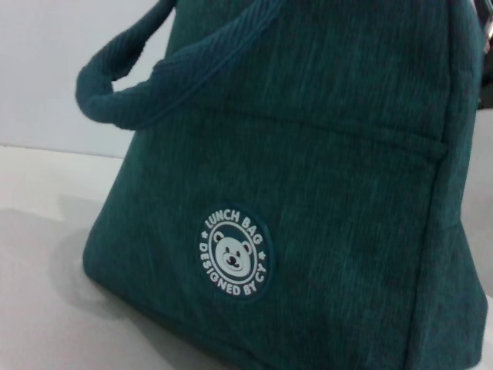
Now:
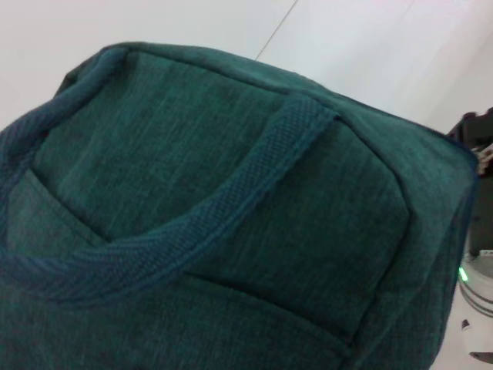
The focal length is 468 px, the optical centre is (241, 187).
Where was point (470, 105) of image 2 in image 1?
out of view
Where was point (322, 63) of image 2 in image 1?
out of view
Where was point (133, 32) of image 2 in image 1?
out of view
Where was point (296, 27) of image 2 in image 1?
out of view
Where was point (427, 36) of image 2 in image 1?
out of view
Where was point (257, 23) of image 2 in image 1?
out of view
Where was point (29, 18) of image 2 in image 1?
out of view
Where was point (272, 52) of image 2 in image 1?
out of view
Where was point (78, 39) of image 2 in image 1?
out of view
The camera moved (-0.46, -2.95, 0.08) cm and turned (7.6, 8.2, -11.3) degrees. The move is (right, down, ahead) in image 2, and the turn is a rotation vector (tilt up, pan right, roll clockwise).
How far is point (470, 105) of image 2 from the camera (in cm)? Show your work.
Match in image 1: out of view, so can't triangulate
Depth by eye ≈ 158.4 cm
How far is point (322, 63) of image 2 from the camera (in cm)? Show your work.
Match in image 1: out of view, so can't triangulate
Depth by eye ≈ 82.8 cm
